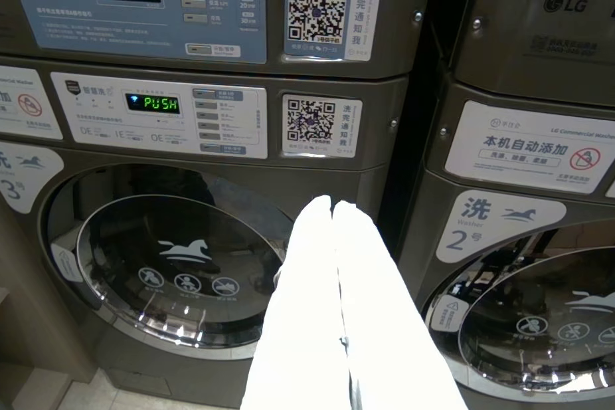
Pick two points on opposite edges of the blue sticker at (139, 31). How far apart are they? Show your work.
Actual size ~ 27.9 cm
Edges: (33, 31), (265, 31)
Apparent size = 265 - 33 = 232 px
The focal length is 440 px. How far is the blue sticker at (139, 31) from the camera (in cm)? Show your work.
Depth = focal length * actual size / apparent size = 440 * 27.9 / 232 = 52.9 cm
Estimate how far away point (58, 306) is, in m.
1.02
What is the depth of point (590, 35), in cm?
44.2
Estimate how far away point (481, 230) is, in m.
0.65
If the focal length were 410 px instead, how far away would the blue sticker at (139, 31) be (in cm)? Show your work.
Depth = focal length * actual size / apparent size = 410 * 27.9 / 232 = 49.3 cm
